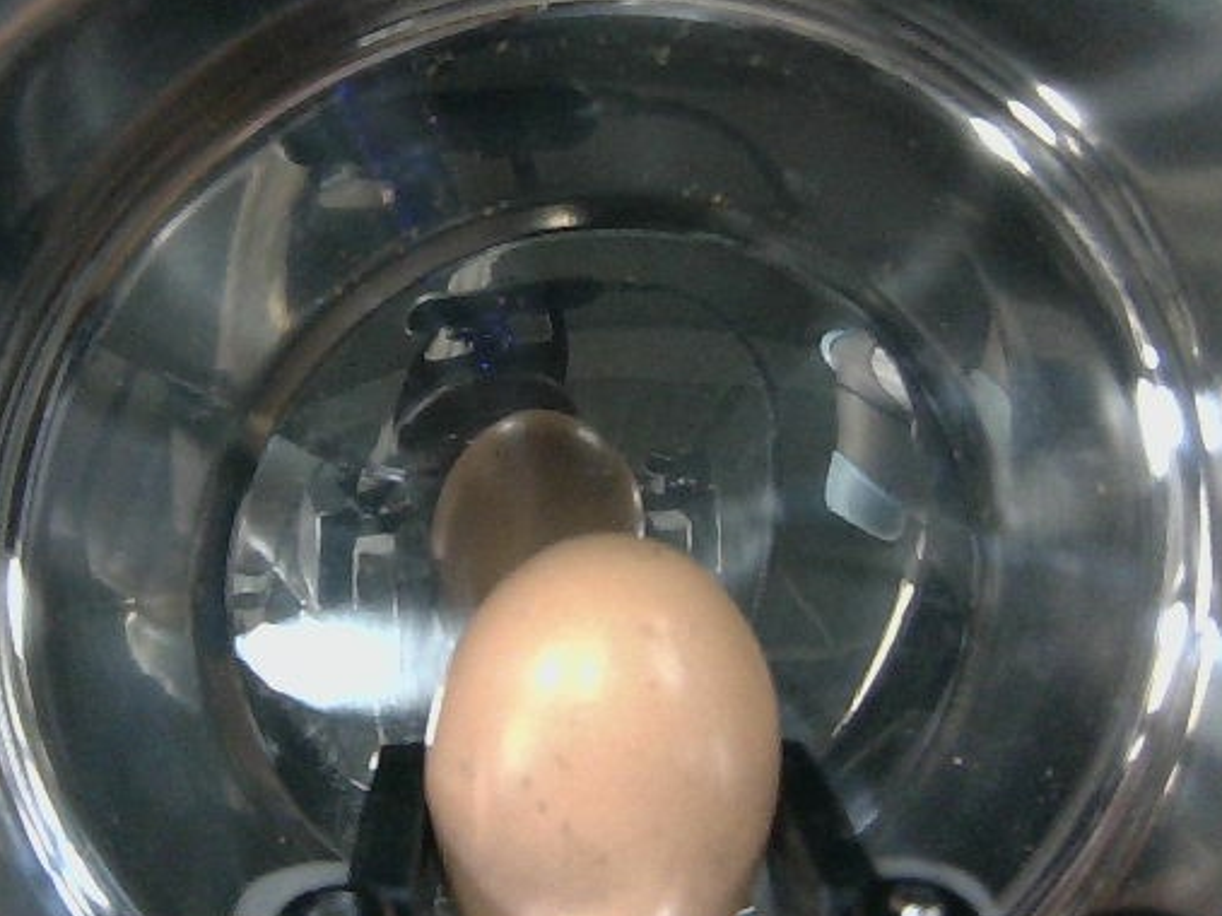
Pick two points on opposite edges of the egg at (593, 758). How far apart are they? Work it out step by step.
Real span ≈ 4.2 cm
Edges: (427, 758), (777, 758)
Apparent span = 777 - 427 = 350 px
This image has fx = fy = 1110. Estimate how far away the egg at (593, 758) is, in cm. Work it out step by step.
Depth = focal length × real span / apparent span = 1110 × 4.2 / 350 = 13.3 cm
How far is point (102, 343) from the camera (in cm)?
18.1
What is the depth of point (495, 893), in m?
0.127
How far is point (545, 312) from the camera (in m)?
0.217
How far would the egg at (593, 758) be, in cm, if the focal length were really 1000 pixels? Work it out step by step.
Depth = focal length × real span / apparent span = 1000 × 4.2 / 350 = 12.0 cm
